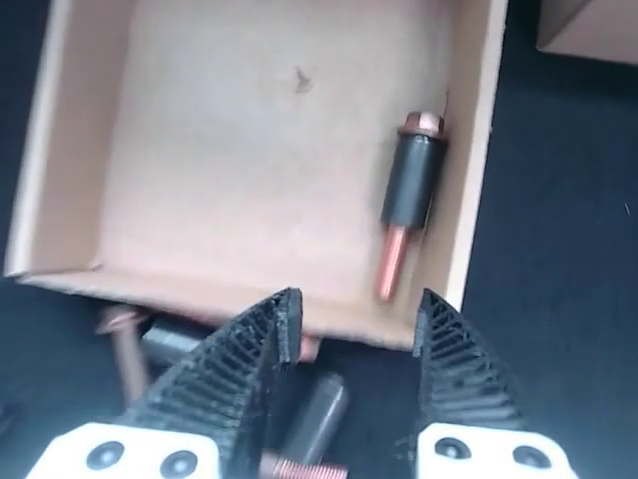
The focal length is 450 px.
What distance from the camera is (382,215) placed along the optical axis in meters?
0.18

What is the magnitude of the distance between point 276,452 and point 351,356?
50 millimetres

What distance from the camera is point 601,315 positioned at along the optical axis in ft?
0.61

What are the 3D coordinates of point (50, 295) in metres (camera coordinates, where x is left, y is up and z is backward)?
(0.113, -0.023, -0.192)

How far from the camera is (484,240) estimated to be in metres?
0.19

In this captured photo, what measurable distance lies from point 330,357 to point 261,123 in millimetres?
100

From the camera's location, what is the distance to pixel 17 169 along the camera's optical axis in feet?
0.62

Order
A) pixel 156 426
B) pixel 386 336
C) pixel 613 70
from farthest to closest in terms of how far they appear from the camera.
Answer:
1. pixel 613 70
2. pixel 386 336
3. pixel 156 426

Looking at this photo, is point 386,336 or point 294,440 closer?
point 386,336

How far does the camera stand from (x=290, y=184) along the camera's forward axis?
0.18 m

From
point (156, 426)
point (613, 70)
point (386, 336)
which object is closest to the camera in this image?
point (156, 426)

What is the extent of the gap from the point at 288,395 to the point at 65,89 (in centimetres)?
14.5

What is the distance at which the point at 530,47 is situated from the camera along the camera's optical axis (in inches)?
7.19

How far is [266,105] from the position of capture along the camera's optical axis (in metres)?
0.18

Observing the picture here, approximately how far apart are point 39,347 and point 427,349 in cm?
17.1

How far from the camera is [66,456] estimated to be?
0.07 metres

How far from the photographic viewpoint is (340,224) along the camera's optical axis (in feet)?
0.60

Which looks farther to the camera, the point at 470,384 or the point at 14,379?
the point at 14,379

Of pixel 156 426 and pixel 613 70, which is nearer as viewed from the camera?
pixel 156 426

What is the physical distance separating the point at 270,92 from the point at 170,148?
0.152 ft

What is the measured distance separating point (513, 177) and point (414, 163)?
5.0 centimetres

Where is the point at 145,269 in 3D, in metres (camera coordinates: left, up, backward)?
(0.071, -0.012, -0.188)

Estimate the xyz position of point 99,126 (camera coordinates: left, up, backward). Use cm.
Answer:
(8.7, 4.5, -18.1)
